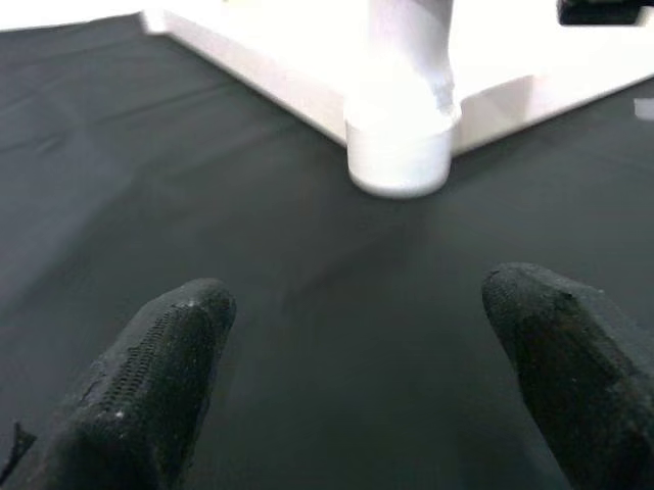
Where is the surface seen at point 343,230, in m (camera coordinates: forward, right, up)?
(0.197, 0.007, 0.007)

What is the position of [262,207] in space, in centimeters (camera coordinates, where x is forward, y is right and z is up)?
(21.5, -3.5, 2.0)

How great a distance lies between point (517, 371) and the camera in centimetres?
8.5

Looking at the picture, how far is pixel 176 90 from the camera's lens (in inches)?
13.67

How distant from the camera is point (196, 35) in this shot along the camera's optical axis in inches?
15.63

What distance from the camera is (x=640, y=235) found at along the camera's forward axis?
7.15 inches

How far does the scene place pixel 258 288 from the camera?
17.0cm

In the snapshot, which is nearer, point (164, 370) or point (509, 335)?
point (164, 370)

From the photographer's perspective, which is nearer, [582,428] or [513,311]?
[582,428]

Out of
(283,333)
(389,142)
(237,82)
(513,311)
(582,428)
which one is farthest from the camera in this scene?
(237,82)

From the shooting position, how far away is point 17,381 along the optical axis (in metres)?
0.142

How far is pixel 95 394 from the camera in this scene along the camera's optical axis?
0.059 meters

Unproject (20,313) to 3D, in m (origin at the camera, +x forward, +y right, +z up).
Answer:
(0.166, -0.125, -0.028)

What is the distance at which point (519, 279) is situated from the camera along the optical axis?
90mm

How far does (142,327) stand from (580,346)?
7.4 cm

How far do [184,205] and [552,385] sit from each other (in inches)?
7.59

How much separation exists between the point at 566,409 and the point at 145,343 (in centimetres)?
7.2

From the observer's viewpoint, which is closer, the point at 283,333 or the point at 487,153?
the point at 283,333

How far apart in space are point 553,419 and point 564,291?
23 millimetres

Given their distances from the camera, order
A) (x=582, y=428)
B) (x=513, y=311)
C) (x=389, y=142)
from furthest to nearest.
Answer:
(x=389, y=142) > (x=513, y=311) > (x=582, y=428)

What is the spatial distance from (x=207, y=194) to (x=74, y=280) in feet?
0.256

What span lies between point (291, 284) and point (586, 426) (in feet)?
0.394

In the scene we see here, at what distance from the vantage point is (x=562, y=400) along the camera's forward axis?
0.233ft
